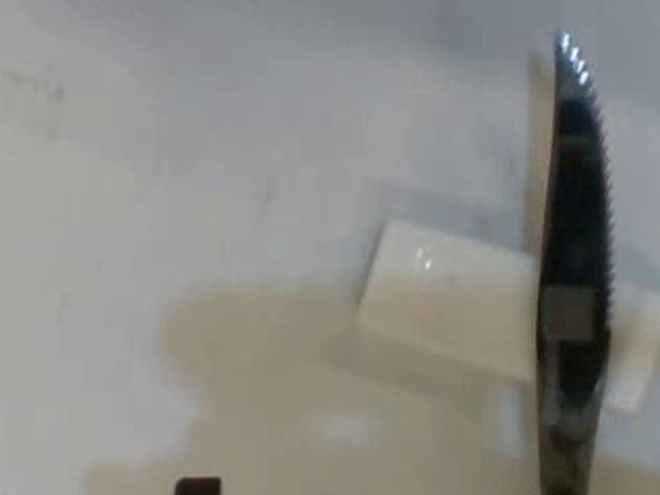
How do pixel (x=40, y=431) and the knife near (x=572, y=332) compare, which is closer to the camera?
knife near (x=572, y=332)
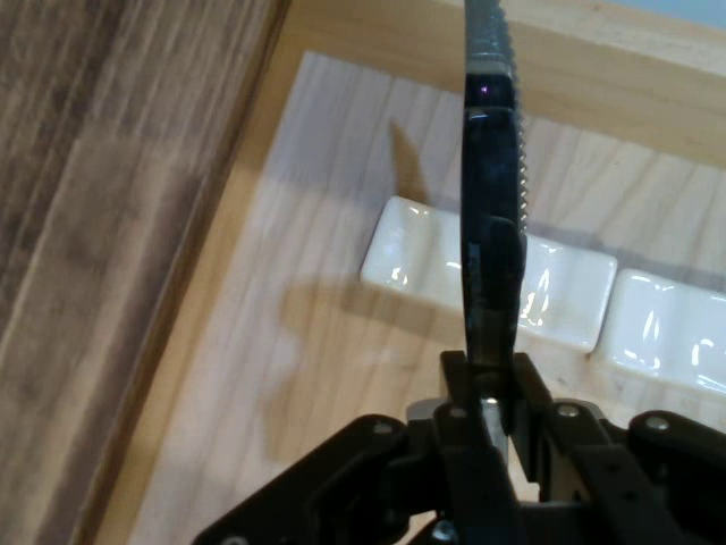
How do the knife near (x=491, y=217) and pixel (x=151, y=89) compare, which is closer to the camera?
knife near (x=491, y=217)
